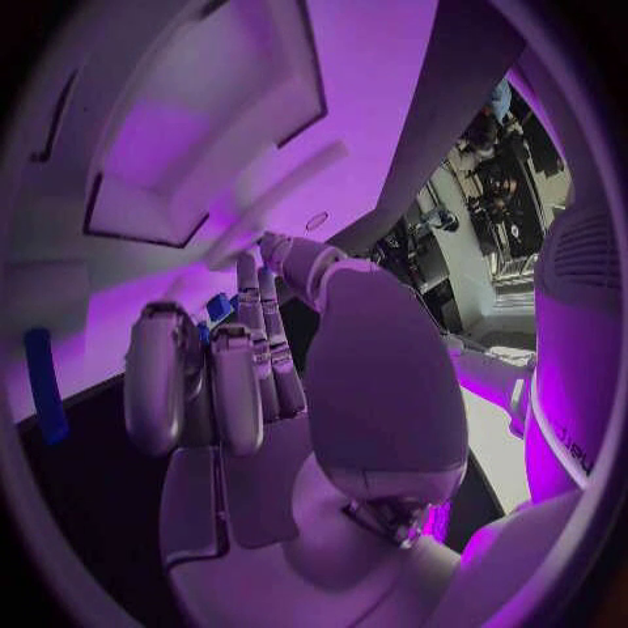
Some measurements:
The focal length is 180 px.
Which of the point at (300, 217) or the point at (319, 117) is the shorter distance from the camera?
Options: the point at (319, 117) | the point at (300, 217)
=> the point at (319, 117)
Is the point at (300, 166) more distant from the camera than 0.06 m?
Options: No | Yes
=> Yes
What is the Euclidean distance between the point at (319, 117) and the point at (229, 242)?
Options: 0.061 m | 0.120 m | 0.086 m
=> 0.086 m
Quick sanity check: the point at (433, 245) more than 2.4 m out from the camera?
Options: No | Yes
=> No
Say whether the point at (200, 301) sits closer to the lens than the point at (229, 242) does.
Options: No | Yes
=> No
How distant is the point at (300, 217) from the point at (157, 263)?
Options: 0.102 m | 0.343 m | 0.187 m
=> 0.102 m
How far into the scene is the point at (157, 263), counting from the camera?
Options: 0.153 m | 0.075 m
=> 0.075 m
